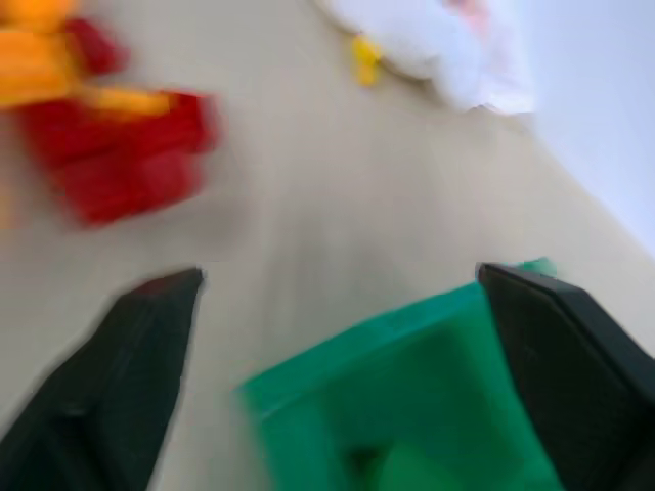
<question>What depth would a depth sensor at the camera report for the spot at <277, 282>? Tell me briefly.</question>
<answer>Depth: 214 mm.</answer>
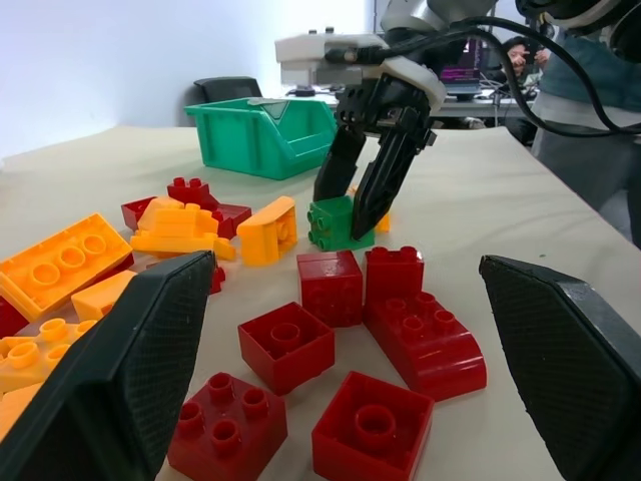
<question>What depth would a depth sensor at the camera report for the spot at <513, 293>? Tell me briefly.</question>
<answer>Depth: 87 mm.</answer>
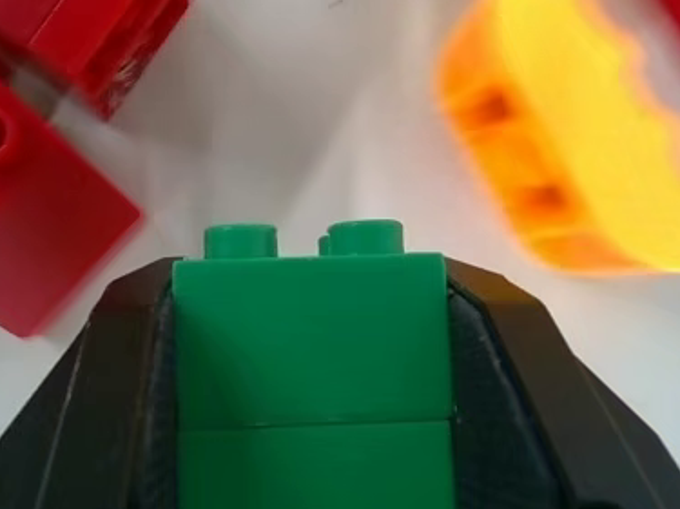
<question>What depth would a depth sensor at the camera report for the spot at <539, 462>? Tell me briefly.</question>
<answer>Depth: 65 mm.</answer>
